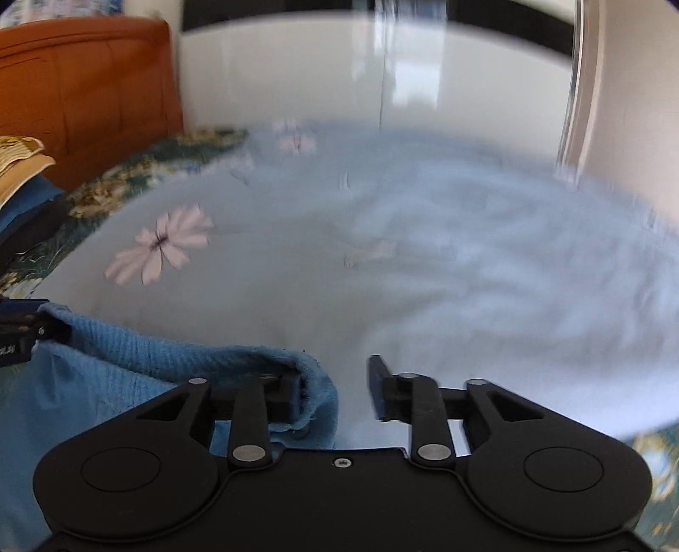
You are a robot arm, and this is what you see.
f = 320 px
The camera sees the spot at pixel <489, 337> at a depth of 23.2 cm.
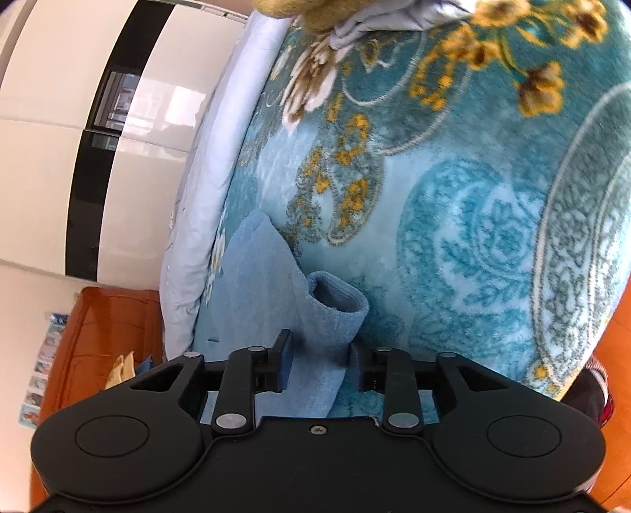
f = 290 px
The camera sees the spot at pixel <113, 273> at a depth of 176.7 cm.
